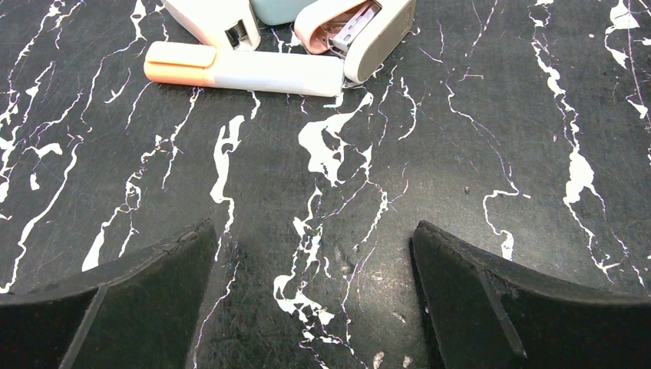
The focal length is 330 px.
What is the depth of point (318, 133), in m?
0.18
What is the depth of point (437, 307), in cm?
12.2
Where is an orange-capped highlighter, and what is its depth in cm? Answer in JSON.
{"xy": [188, 64], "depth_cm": 18.5}
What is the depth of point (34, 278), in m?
0.16
